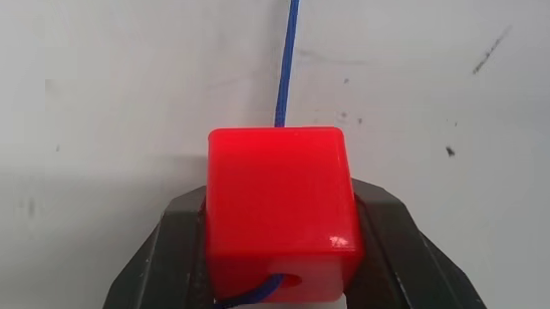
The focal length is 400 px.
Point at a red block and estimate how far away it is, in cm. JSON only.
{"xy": [280, 211], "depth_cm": 7.5}
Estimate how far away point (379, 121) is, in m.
0.116
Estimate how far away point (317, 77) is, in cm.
12.0
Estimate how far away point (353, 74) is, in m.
0.120
